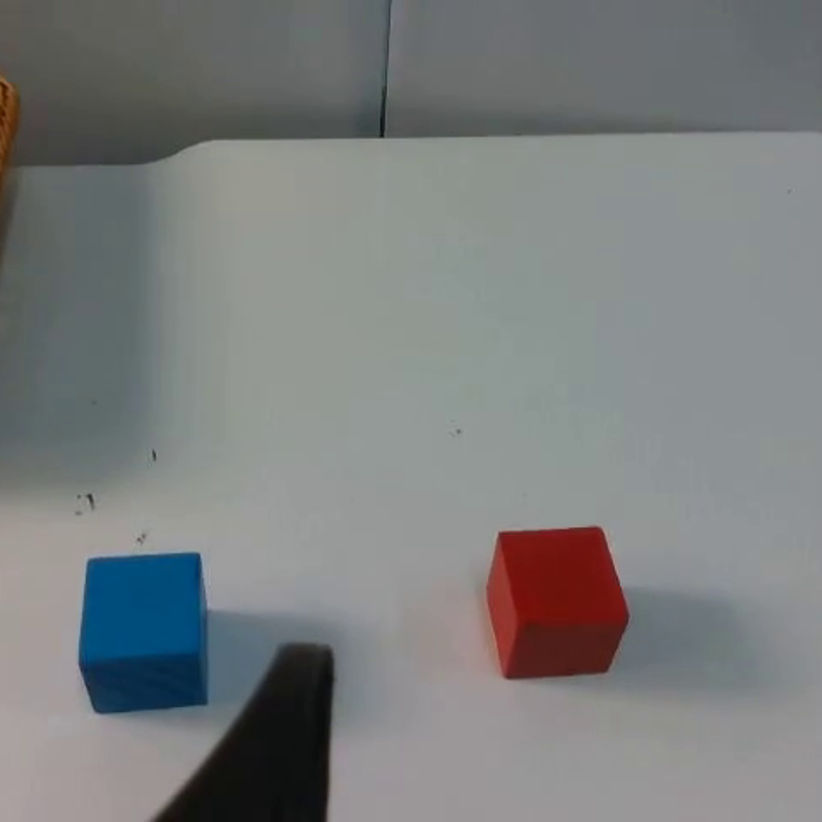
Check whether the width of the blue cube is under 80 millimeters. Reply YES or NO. YES.
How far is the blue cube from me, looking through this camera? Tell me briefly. Roughly 430 millimeters.
